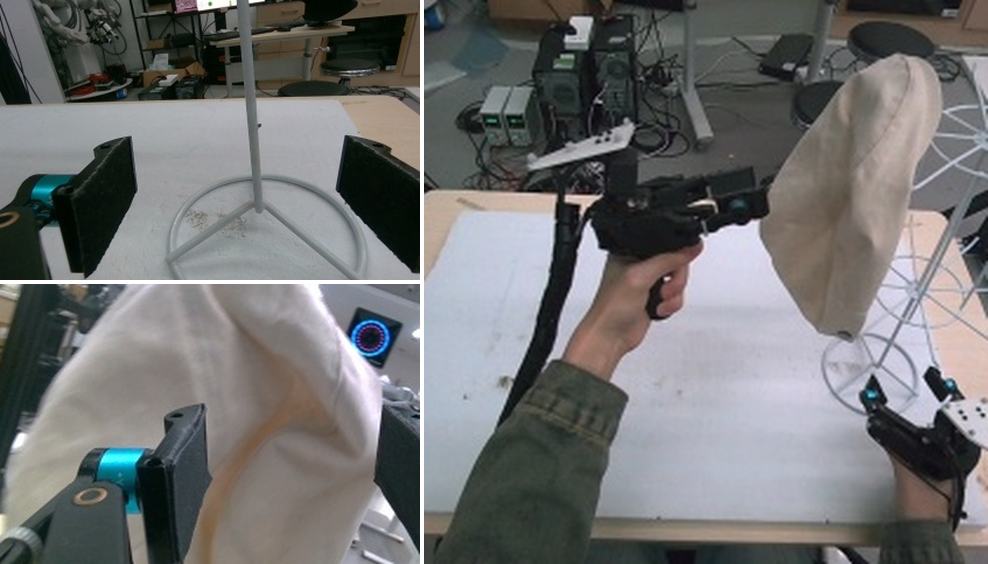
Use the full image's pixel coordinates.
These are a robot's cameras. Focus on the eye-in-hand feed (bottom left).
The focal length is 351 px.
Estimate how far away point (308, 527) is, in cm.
19.0
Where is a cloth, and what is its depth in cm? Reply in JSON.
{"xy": [240, 423], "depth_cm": 17.8}
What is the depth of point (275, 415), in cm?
18.7
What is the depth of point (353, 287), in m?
4.818
